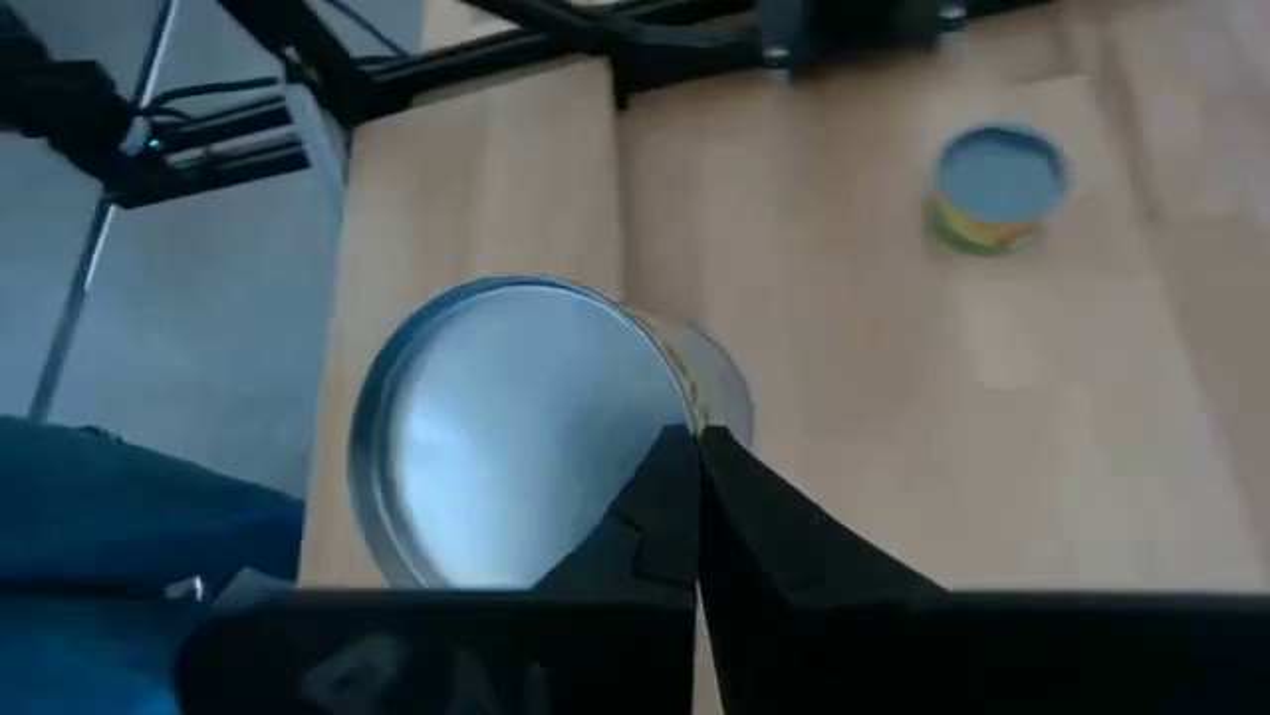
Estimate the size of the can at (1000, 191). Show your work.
True size ≈ 6.8 cm
Opposite edges: (1000, 126), (1000, 251)
Size in pixels = 251 - 126 = 125 px
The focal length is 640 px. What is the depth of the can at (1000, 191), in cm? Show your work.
Depth = focal length * true size / size in pixels = 640 * 6.8 / 125 = 34.8 cm
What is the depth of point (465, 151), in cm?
44.0
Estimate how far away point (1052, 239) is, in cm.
34.8
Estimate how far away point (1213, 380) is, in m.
0.302
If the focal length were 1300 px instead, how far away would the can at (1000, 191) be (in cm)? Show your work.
Depth = focal length * true size / size in pixels = 1300 * 6.8 / 125 = 70.7 cm
